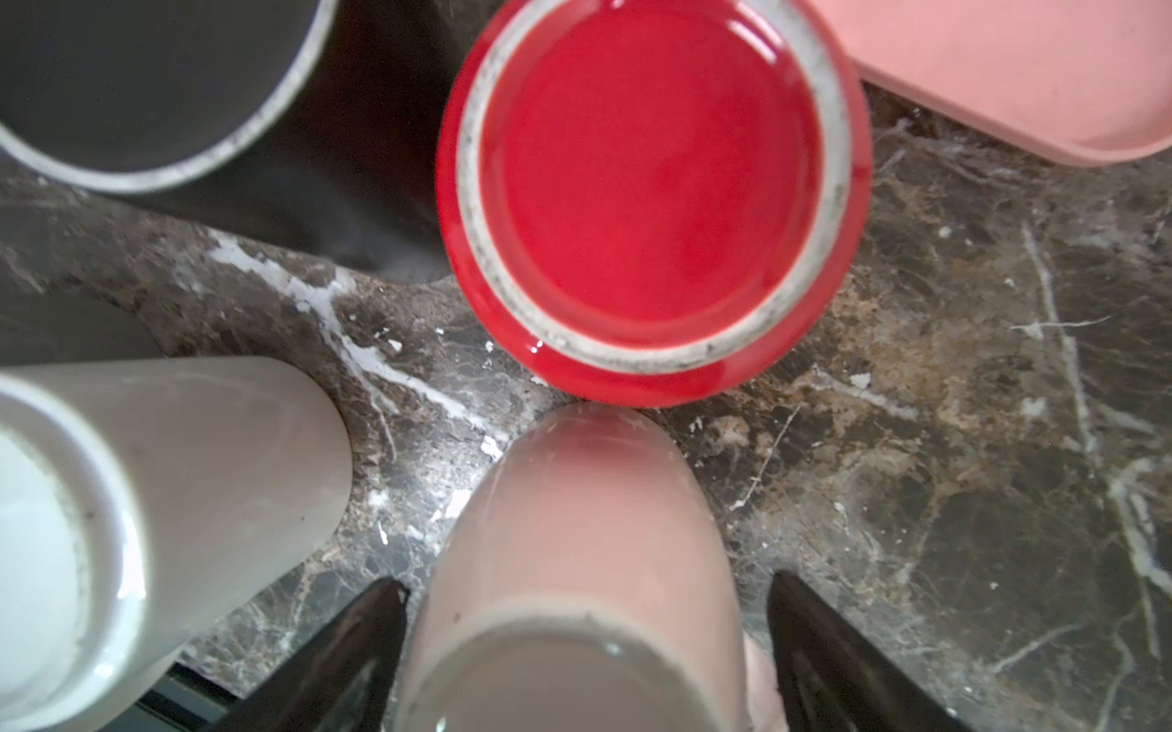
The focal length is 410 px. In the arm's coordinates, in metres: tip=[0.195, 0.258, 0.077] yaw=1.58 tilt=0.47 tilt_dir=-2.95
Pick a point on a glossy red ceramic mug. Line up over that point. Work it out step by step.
Glossy red ceramic mug: at (654, 190)
Spot straight below the gripper: (601, 499)
Error right in the image ≈ 0.014 m
Error up in the image ≈ 0.081 m
Image right, in the arm's axes = (cos(yaw), sin(yaw)) = (cos(1.58), sin(1.58)) = (-0.009, 1.000)
Image up, in the arm's axes = (-sin(yaw), cos(yaw)) = (-1.000, -0.009)
Move = error right * image right + error up * image up = 0.014 * (-0.009, 1.000) + 0.081 * (-1.000, -0.009) = (-0.081, 0.013) m
Goal = tip + move = (0.195, 0.258) + (-0.081, 0.013) = (0.114, 0.271) m
Length of the move = sqrt((-0.081)^2 + 0.013^2) = 0.082 m
Lined up before the move (within 0.02 m)? 0.082 >= 0.02, so no
